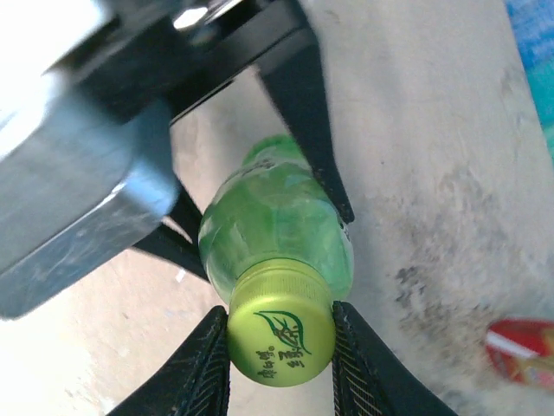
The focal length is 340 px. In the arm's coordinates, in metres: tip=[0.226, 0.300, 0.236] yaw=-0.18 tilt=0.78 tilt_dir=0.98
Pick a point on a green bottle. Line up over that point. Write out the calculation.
Green bottle: pixel (277, 229)
Where the gripper would land: (282, 321)
Error right in the image ≈ 0.003 m
Error up in the image ≈ 0.029 m
Image right, in the arm's axes = (cos(yaw), sin(yaw)) = (cos(-0.18), sin(-0.18)) = (0.984, -0.179)
Image up, in the arm's axes = (-sin(yaw), cos(yaw)) = (0.179, 0.984)
Move = error right × image right + error up × image up = 0.003 × (0.984, -0.179) + 0.029 × (0.179, 0.984) = (0.008, 0.028) m
Goal = tip + move = (0.226, 0.300) + (0.008, 0.028) = (0.234, 0.328) m
Distance to move = √(0.008² + 0.028²) = 0.029 m
Lined up to begin with (within 0.02 m)? 0.029 ≥ 0.02, so no
